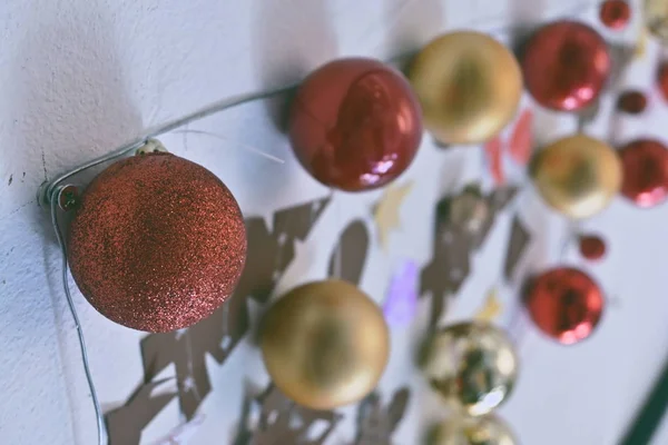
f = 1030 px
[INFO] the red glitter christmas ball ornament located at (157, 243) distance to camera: 352 millimeters
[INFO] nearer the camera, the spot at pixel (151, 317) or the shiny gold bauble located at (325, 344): The spot at pixel (151, 317)
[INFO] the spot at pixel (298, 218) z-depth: 482 millimeters
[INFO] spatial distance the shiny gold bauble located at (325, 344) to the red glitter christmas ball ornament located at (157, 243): 125 millimeters
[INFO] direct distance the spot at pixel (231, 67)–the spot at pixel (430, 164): 163 millimeters
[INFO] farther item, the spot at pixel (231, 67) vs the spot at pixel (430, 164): The spot at pixel (430, 164)
